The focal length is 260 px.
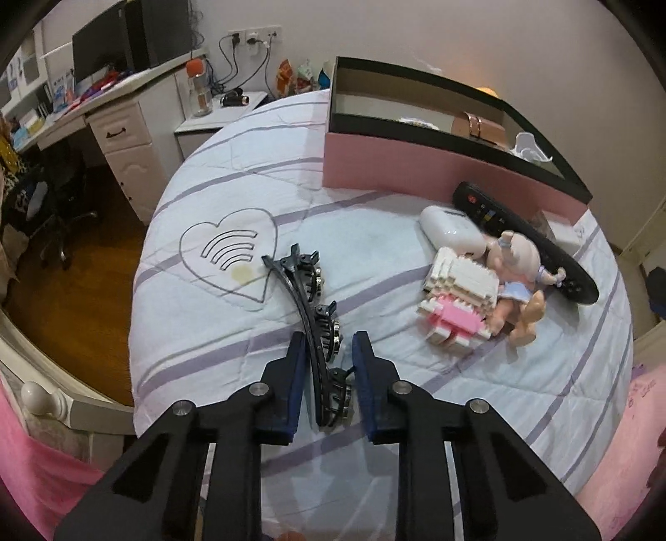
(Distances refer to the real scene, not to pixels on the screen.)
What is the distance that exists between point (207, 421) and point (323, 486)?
61mm

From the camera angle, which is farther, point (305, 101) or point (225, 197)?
point (305, 101)

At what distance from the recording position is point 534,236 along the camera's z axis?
0.133 metres

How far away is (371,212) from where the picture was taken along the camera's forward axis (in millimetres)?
170

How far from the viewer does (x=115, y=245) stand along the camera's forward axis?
1.002m

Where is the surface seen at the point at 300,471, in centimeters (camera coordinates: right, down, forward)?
(-1.2, 8.5, 8.7)

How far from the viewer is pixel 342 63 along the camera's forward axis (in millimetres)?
263

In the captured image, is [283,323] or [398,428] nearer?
[398,428]

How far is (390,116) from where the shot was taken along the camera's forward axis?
0.855 ft

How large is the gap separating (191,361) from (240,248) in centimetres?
7.1

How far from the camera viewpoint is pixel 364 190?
18.2 cm

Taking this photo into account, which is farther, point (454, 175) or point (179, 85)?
point (179, 85)

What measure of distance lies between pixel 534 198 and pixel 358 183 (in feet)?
0.539

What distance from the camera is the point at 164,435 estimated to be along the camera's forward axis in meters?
0.053

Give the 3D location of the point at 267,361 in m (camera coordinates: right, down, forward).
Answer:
(-0.028, 0.041, 0.113)

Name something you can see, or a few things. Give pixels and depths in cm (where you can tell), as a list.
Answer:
- black remote control [573,274]
- pale quilt [375,233]: 16.0 cm
- white case [450,233]: 14.2 cm
- long black hair clip [305,299]: 12.2 cm
- small doll [518,275]: 12.7 cm

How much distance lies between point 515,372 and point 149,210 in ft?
4.335

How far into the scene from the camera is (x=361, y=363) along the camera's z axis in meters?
0.099
